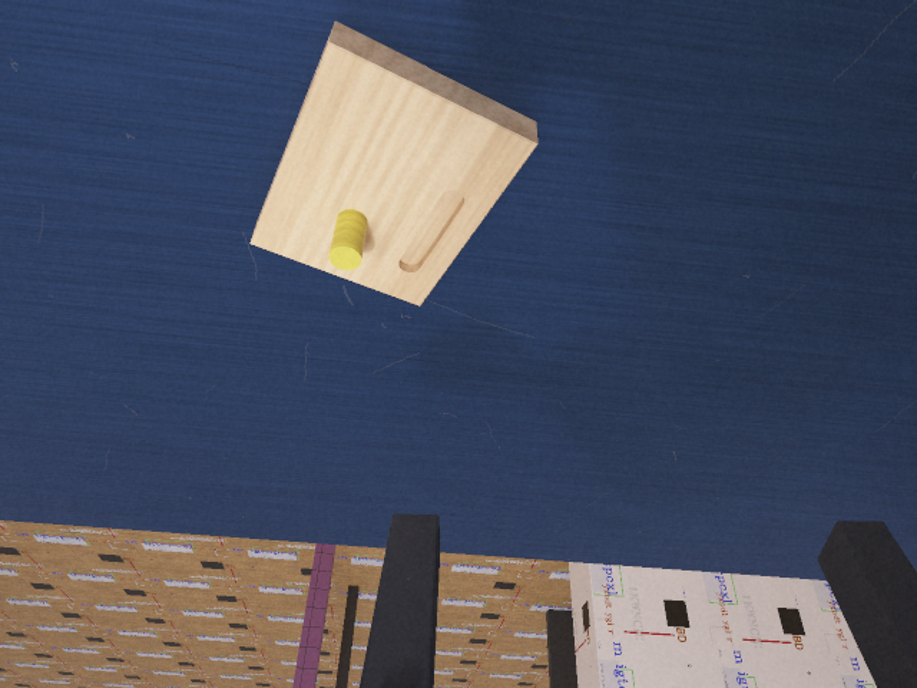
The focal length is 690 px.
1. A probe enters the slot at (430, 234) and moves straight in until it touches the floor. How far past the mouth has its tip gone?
0.4 cm
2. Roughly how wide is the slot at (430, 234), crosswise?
0.7 cm
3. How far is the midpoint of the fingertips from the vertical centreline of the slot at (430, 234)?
4.7 cm
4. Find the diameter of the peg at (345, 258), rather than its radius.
0.9 cm
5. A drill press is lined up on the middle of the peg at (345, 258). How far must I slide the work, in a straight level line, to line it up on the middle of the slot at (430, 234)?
2.3 cm
